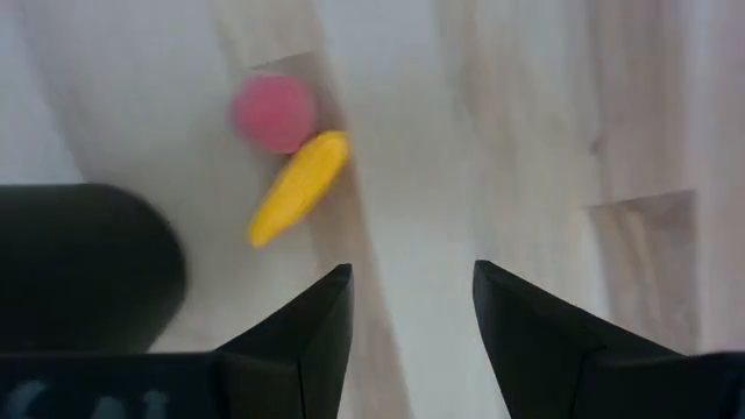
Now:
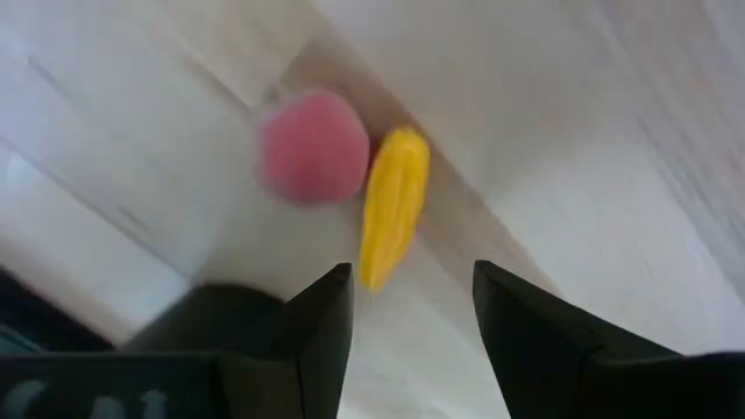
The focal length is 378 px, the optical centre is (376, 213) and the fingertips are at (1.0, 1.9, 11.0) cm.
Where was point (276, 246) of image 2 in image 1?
[191, 174]
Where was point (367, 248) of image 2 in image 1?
[268, 207]
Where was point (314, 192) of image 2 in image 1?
[261, 139]
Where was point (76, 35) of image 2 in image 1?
out of view
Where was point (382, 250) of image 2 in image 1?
[279, 213]
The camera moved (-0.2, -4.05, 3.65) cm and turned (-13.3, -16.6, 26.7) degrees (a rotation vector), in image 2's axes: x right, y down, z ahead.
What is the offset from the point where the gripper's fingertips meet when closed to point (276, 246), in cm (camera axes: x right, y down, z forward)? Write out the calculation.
Same point in image 1: (191, 174)
Lens distortion: small
With the camera's turn undone = (191, 174) rotated by (13.3, 16.6, -26.7) degrees = (290, 152)
Disparity in y = 152 − 246 = -94 px
Pixels from centre = 152 − 213 = -61 px
Depth = (focal length × move down − pixels from centre × move ahead) / disparity = (378 × (-4.05) − (-61) × 3.65) / (-94) = (-1530.9 − (-222.65)) / (-94) = -1308.25 / (-94) = 13.9 cm
Right of the camera = (x − centre x) × depth / focal length = (276 − 376) × 13.9 / 378 = -3.7 cm
Down from the camera = (y − centre y) × depth / focal length = (246 − 213) × 13.9 / 378 = 1.2 cm
Offset = (right, down, depth) − fingertips = (-3.7, 1.2, 13.9) − (1.0, 1.9, 11.0) = (-4.7, -0.7, 2.9) cm
Between the fingers? no
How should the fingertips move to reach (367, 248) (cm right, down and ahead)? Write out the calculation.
Same point in image 1: (268, 207)
Lens distortion: small
With the camera's turn undone = (268, 207) rotated by (13.3, 16.6, -26.7) degrees = (365, 146)
Disparity in y = 146 − 248 = -102 px
Pixels from centre = 146 − 213 = -67 px
Depth = (focal length × move down − pixels from centre × move ahead) / disparity = (378 × (-4.05) − (-67) × 3.65) / (-102) = (-1530.9 − (-244.55)) / (-102) = -1286.35 / (-102) = 12.6 cm
Right of the camera = (x − centre x) × depth / focal length = (367 − 376) × 12.6 / 378 = -0.3 cm
Down from the camera = (y − centre y) × depth / focal length = (248 − 213) × 12.6 / 378 = 1.2 cm
Offset = (right, down, depth) − fingertips = (-0.3, 1.2, 12.6) − (1.0, 1.9, 11.0) = (-1.3, -0.7, 1.6) cm
Between the fingers? no
